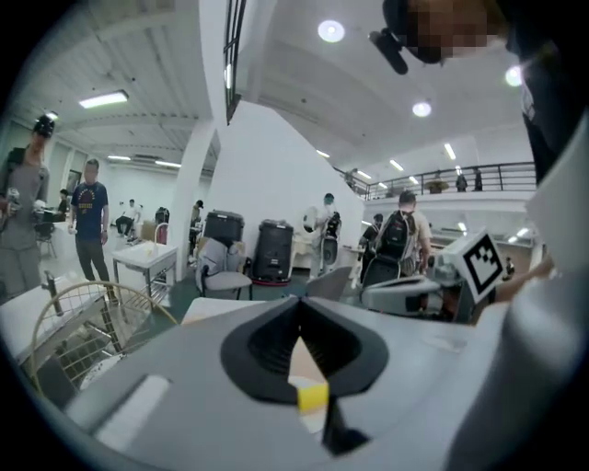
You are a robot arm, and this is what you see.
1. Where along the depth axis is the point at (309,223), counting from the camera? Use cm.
326.2 centimeters
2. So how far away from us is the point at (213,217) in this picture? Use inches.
71.1 inches
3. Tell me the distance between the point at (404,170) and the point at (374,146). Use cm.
289.7 centimeters
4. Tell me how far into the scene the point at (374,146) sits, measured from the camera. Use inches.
232.1 inches
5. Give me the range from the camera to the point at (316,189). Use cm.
327.9 centimeters
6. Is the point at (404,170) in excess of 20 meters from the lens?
no
